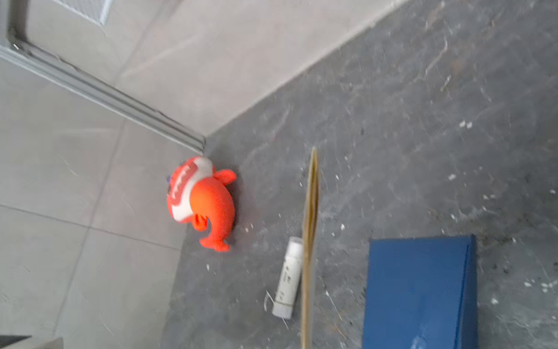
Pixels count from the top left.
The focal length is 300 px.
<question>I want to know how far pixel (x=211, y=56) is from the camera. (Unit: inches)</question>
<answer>It's about 24.9 in away.</answer>
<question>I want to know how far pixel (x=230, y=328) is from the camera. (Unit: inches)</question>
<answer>It's about 18.8 in away.</answer>
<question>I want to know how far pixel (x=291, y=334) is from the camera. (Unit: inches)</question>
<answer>It's about 14.7 in away.</answer>
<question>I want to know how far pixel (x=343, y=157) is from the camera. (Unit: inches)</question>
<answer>It's about 16.4 in away.</answer>
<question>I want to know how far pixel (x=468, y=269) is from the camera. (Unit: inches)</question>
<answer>It's about 9.6 in away.</answer>
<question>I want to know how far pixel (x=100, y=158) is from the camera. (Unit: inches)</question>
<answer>It's about 29.9 in away.</answer>
